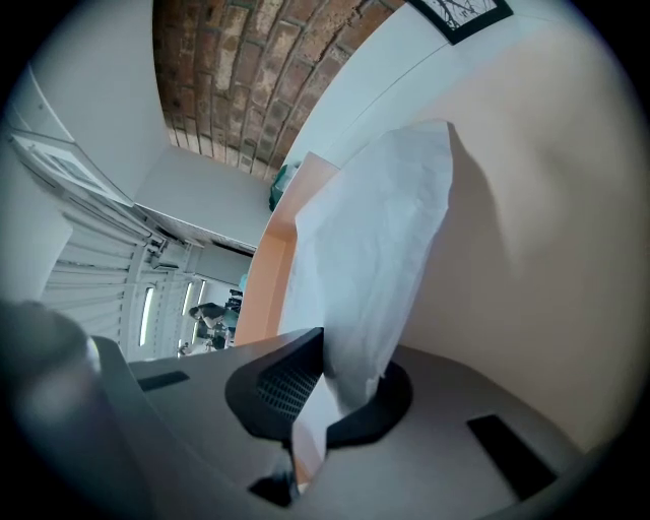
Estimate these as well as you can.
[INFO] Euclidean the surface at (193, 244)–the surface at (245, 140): 3066 millimetres.
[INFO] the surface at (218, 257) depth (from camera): 2131 millimetres.
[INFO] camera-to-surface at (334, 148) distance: 310 millimetres.
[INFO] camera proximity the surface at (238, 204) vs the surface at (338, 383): The surface at (338, 383).
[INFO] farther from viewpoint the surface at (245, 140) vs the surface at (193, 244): The surface at (193, 244).
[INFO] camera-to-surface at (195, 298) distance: 3583 millimetres.
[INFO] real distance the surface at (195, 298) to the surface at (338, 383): 5231 millimetres.
